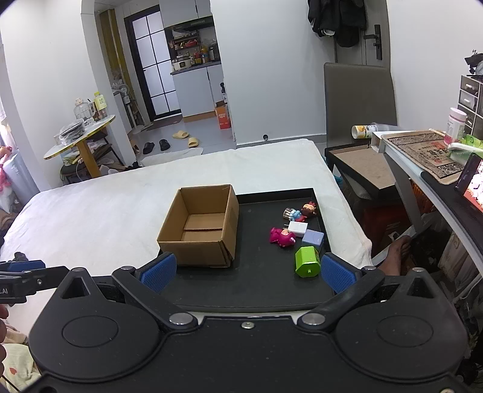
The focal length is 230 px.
Question: dist the brown cardboard box seen at (198, 229) to the black tray seen at (260, 281)? A rough figure will do.
Answer: 22 centimetres

Question: How wide does the brown cardboard box seen at (198, 229) measure? A rough figure will do.
Answer: 17 centimetres

Question: Farther one, the brown cardboard box seen at (198, 229) or the black tray seen at (260, 281)?
Answer: the brown cardboard box

